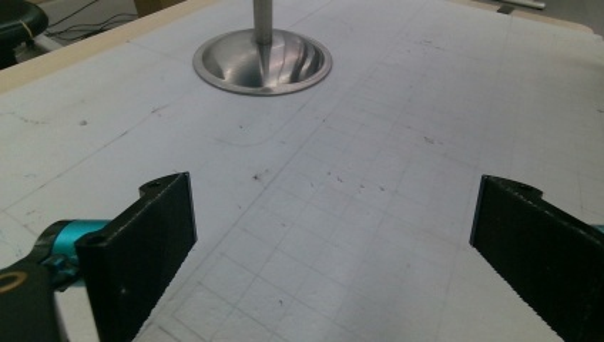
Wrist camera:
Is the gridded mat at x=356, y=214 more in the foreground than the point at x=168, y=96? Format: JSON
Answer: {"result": true}
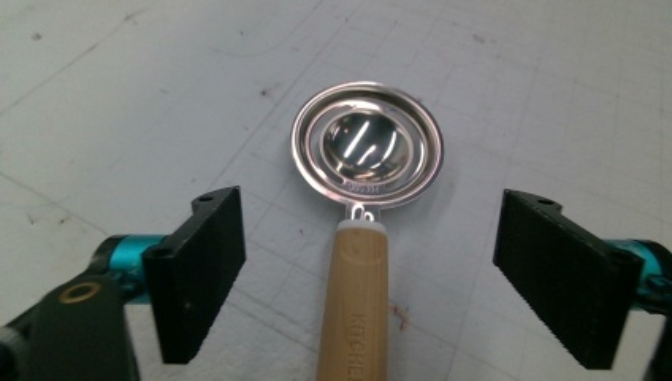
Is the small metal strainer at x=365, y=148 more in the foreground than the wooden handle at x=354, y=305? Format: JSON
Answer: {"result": false}
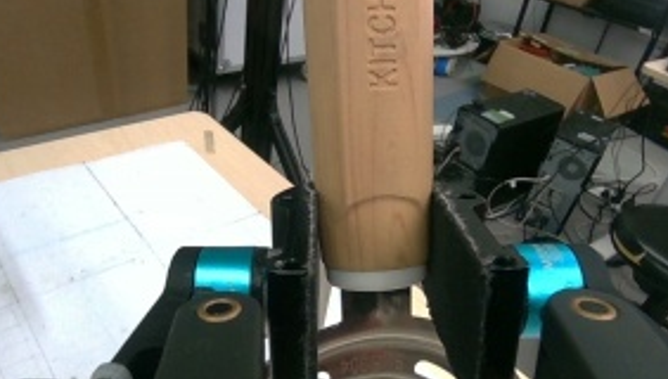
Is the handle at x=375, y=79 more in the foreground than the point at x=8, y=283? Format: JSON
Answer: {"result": true}
